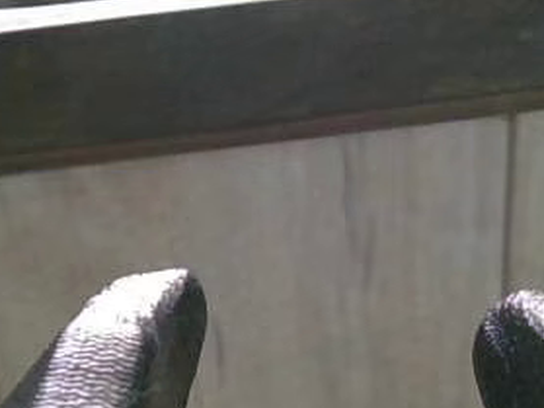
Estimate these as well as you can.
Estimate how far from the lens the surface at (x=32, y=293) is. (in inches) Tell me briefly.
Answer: Close to 22.2 in.
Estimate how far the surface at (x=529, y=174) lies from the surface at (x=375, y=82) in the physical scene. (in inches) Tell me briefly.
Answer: approx 5.2 in
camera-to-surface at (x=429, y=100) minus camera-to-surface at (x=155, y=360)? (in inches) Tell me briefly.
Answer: My estimate is 16.3 in.
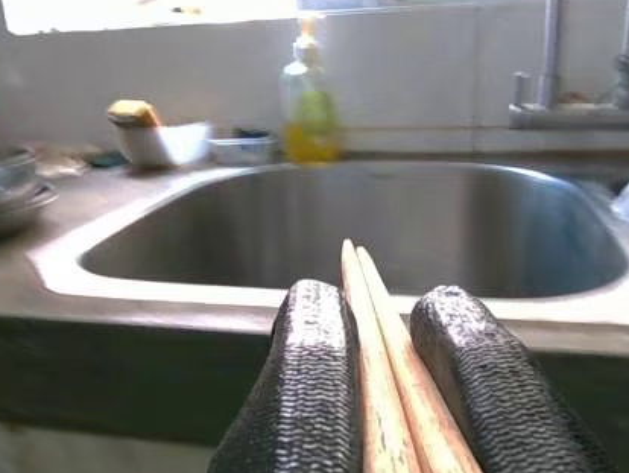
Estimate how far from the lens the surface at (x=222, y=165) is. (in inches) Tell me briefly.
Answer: Close to 32.9 in.
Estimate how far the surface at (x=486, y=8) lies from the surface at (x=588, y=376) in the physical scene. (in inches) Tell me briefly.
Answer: approx 23.5 in
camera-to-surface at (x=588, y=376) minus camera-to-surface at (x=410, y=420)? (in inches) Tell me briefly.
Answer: My estimate is 8.9 in.
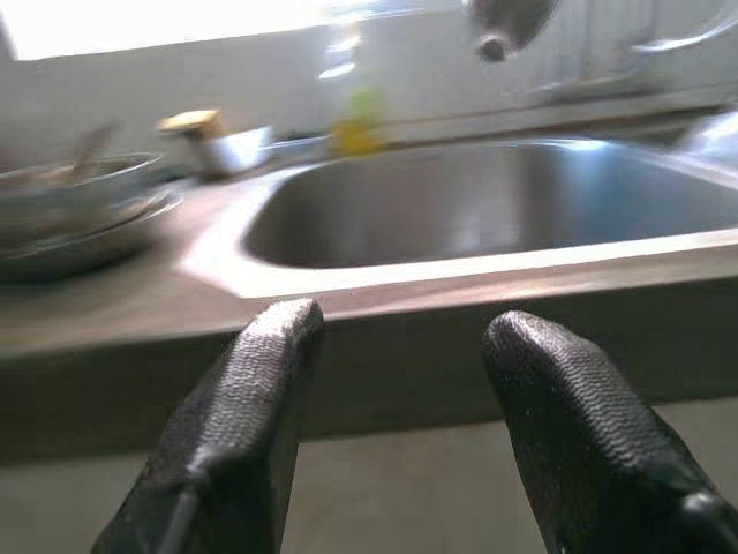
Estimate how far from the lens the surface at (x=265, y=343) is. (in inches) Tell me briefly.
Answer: Close to 3.0 in.
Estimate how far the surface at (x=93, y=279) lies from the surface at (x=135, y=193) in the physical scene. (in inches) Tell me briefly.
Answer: approx 2.9 in
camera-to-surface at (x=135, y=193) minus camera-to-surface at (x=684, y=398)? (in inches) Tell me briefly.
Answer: My estimate is 4.2 in.
